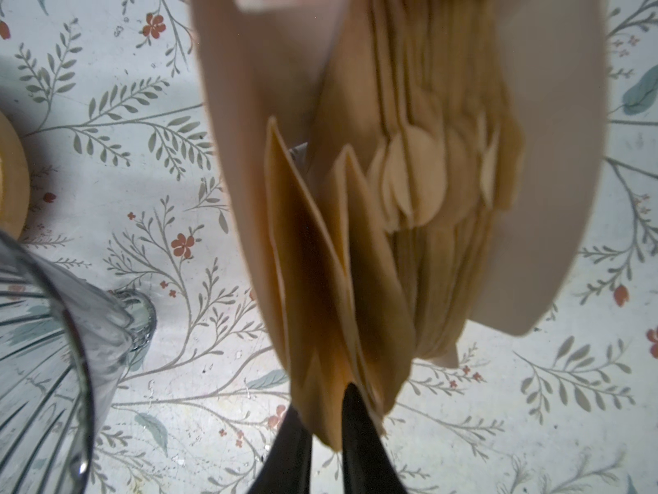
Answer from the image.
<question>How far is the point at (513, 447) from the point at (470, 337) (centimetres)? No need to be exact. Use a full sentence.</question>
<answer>The point at (513, 447) and the point at (470, 337) sit about 6 cm from each other.</answer>
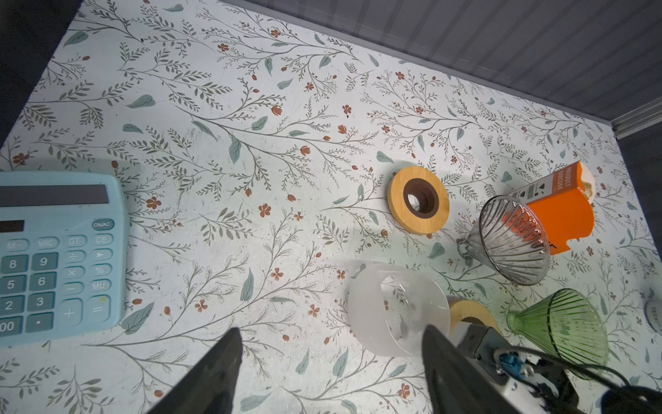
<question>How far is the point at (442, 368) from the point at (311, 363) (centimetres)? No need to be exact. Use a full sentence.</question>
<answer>The point at (442, 368) and the point at (311, 363) sit about 24 cm from each other.</answer>
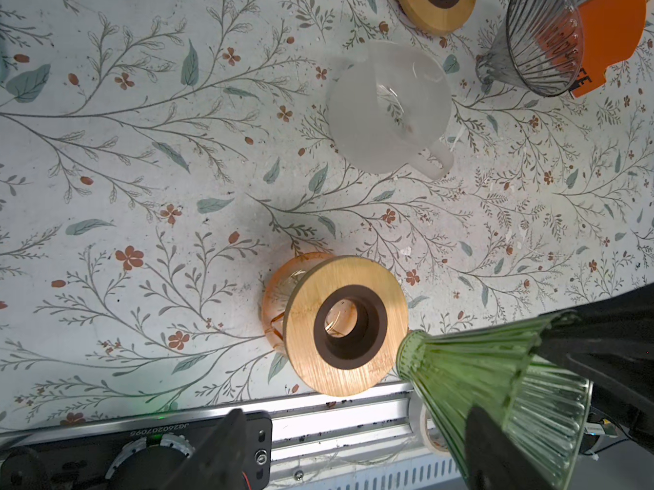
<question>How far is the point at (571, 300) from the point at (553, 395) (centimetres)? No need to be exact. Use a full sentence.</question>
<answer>The point at (571, 300) and the point at (553, 395) sit about 40 cm from each other.</answer>
